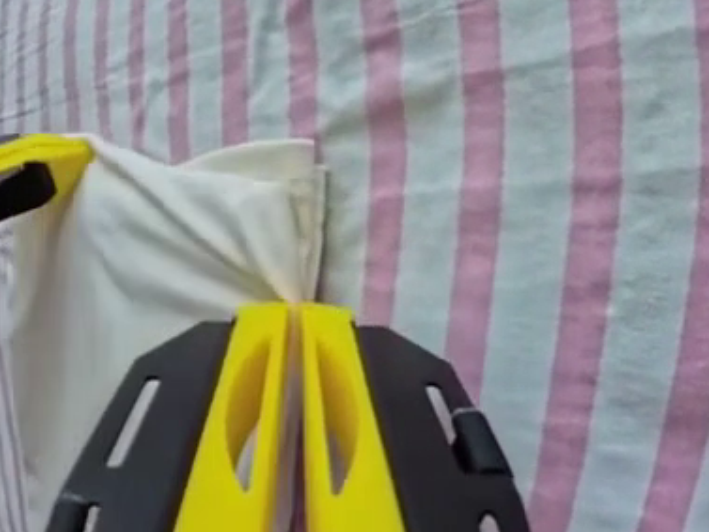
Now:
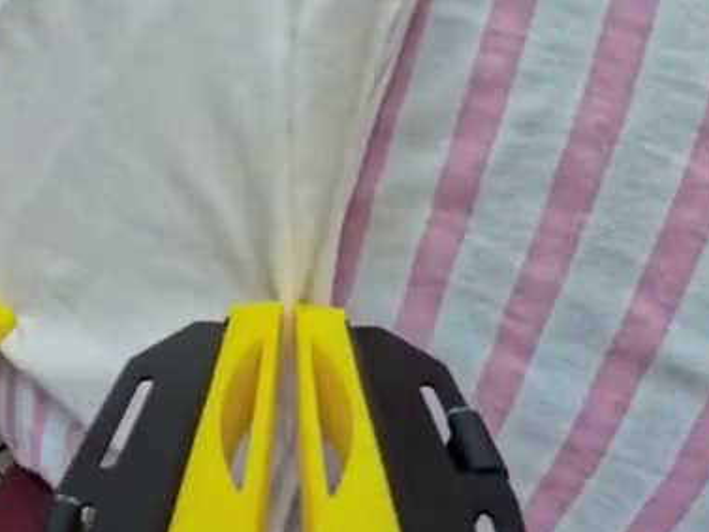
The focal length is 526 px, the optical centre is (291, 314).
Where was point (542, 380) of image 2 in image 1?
out of view
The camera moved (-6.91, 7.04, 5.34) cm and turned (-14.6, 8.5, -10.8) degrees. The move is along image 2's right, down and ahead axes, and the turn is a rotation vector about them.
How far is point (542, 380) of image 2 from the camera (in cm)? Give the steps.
Match in image 1: out of view, so can't triangulate
Depth by eye: about 16.9 cm
